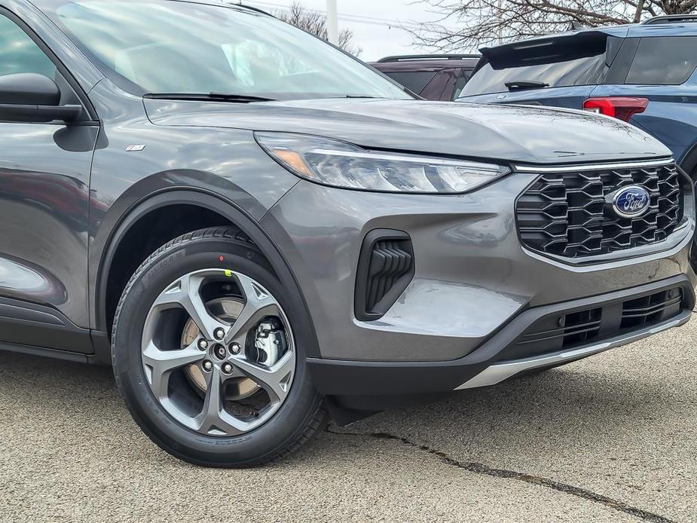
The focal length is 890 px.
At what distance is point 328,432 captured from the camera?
3.30m

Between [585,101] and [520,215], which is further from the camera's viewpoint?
[585,101]

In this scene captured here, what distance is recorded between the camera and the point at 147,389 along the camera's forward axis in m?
3.03

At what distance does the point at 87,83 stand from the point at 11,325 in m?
1.01

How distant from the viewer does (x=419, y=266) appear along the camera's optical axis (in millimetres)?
2641

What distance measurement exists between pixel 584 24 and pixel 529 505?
61.1 feet

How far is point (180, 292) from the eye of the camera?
2963mm

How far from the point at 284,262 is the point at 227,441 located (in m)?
0.66

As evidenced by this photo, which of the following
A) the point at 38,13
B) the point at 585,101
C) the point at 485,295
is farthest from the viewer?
the point at 585,101

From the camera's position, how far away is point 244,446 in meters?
2.91

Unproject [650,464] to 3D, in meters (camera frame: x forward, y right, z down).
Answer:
(2.92, 0.99, 0.67)

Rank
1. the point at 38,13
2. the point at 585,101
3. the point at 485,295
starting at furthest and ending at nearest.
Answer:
the point at 585,101 > the point at 38,13 > the point at 485,295

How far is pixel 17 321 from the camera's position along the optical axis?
3477 mm

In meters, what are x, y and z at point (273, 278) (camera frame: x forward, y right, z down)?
(2.81, -0.24, 0.05)

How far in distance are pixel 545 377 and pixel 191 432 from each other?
1.73 m

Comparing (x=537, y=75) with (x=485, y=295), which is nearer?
(x=485, y=295)

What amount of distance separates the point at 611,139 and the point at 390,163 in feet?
2.88

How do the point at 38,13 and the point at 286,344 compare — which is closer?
the point at 286,344

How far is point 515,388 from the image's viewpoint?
12.5 feet

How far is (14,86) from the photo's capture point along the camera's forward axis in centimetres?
314

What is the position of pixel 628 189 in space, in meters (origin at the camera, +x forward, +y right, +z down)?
(2.97, 0.94, -0.24)

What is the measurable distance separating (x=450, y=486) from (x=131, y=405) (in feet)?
3.68

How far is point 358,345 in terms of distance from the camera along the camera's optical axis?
267 cm
